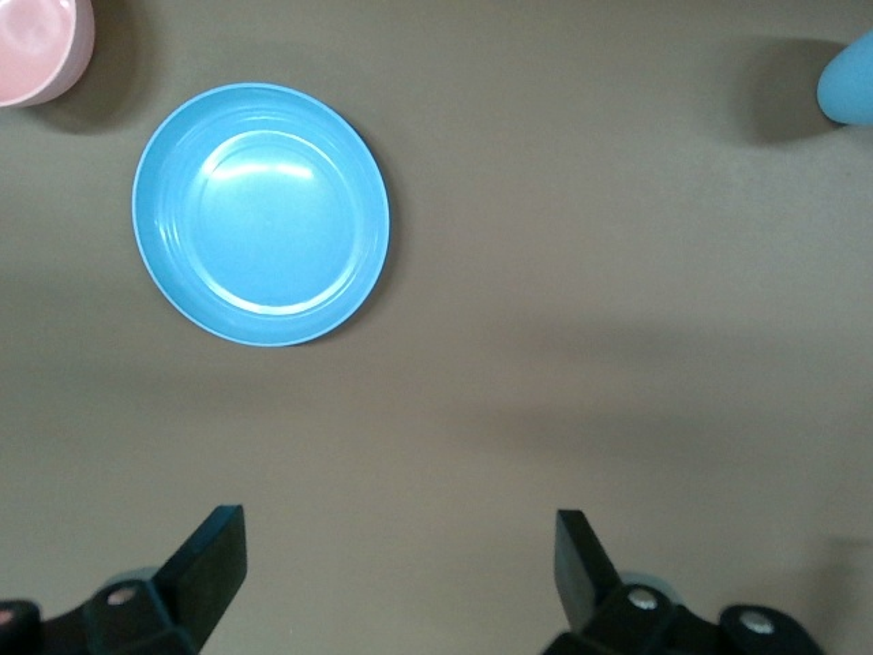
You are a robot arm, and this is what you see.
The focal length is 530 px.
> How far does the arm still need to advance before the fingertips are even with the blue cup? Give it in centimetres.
22.6
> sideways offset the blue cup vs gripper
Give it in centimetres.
right by 29.9
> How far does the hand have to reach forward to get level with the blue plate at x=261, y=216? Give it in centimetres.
27.7
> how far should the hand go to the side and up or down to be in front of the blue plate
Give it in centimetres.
left by 13.0; up by 12.0
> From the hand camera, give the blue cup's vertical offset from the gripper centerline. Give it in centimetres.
up by 21.1
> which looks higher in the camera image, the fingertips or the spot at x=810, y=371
the spot at x=810, y=371
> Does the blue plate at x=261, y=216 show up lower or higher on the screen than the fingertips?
higher
